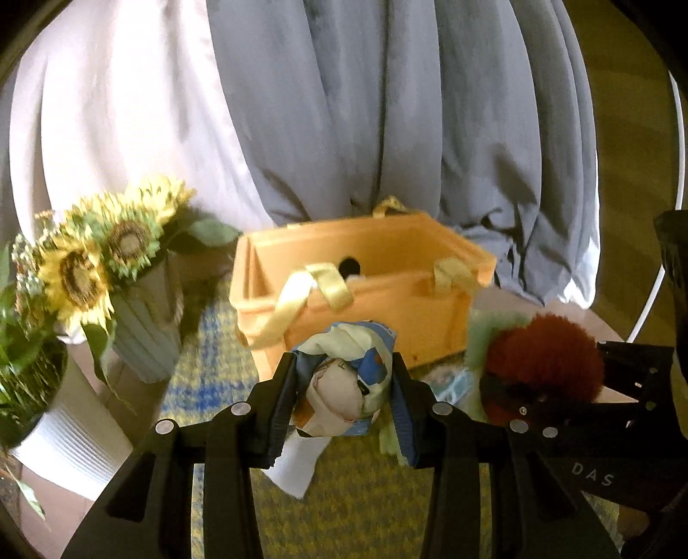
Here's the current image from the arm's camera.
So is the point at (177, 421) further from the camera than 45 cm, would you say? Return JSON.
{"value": false}

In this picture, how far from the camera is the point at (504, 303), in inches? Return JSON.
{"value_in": 17.3}

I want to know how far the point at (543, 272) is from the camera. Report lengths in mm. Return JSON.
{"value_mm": 419}

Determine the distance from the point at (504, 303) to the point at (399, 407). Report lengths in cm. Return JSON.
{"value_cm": 45.6}

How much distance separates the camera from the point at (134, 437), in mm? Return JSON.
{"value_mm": 218}

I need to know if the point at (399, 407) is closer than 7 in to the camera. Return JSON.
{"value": true}

